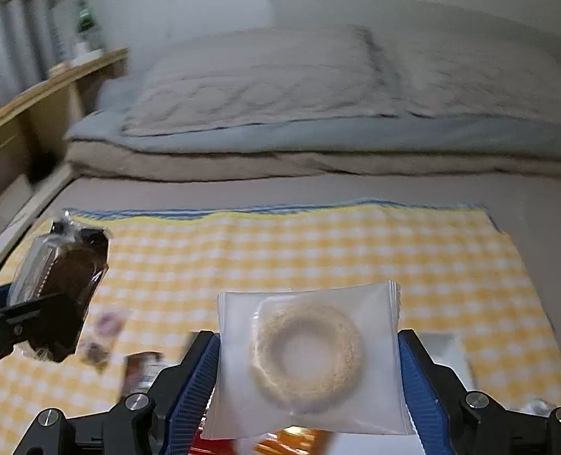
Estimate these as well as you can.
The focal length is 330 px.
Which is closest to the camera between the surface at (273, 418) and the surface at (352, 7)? The surface at (273, 418).
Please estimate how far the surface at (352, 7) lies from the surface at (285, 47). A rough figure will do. Around 12 inches.
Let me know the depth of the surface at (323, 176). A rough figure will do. Around 28 inches.
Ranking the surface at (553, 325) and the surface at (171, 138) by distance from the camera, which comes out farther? The surface at (171, 138).
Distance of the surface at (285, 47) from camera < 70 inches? Yes.
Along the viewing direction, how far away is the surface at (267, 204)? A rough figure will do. Around 26 inches.
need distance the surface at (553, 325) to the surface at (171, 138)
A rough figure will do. Around 34 inches.
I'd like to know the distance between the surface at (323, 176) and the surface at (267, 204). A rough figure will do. Around 6 inches.
